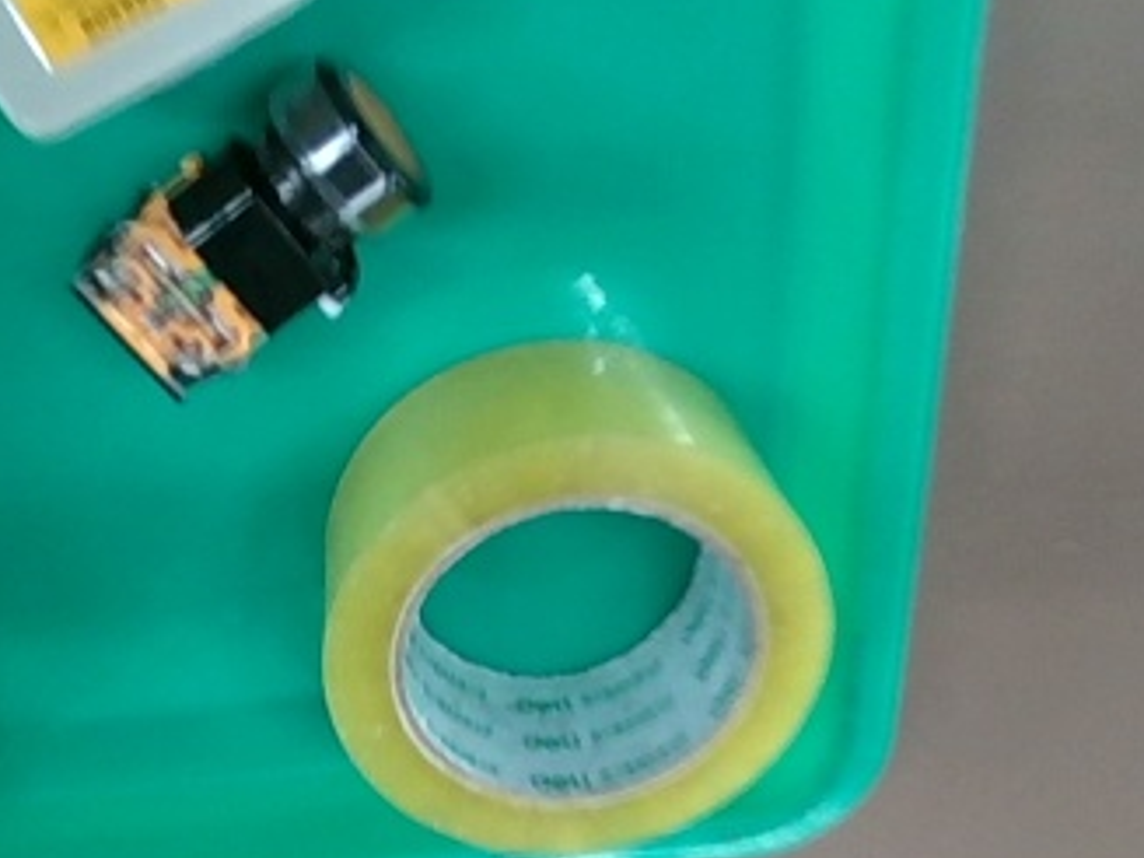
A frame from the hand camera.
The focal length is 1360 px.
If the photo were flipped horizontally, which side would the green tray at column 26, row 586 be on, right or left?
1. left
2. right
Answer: 2. right
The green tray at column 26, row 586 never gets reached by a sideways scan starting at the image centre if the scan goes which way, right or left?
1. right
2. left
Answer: 1. right
